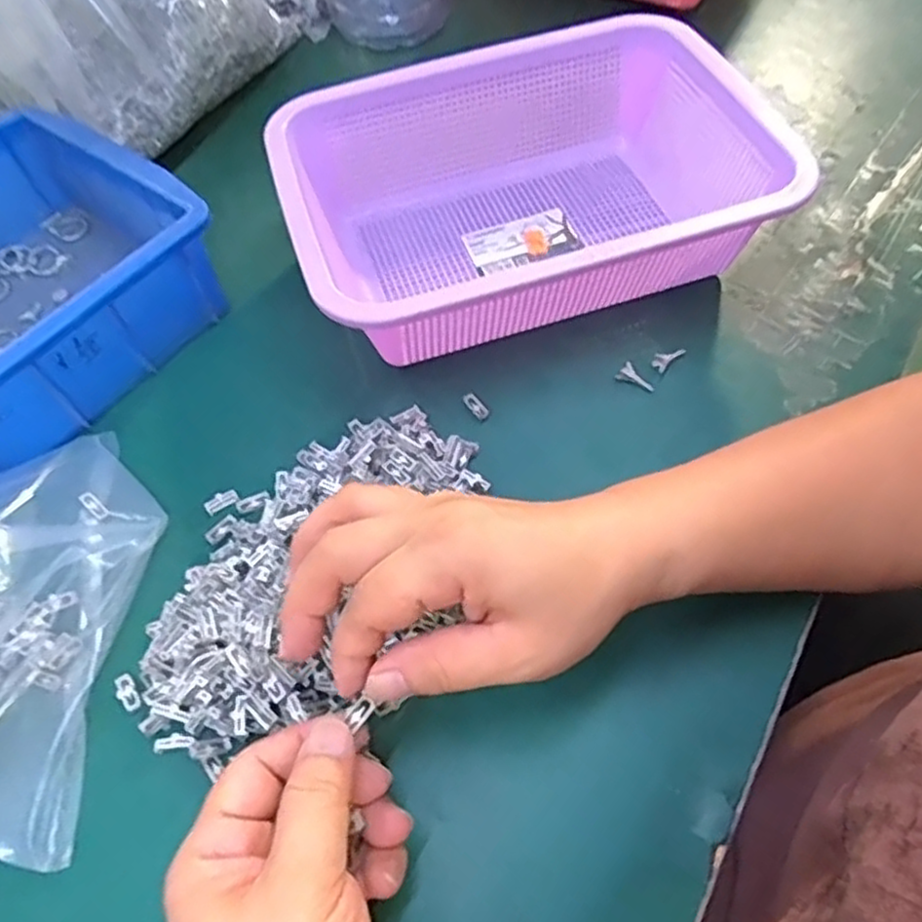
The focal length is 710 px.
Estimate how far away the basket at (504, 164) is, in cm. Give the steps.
Edge pixels: (298, 265), (789, 125)
True size ≈ 30.0 cm
Size in the image = √((789 − 298)² + (265 − 125)²) = 511 px
Depth = focal length × true size ÷ size in the image = 710 × 30.0 ÷ 511 = 41.7 cm
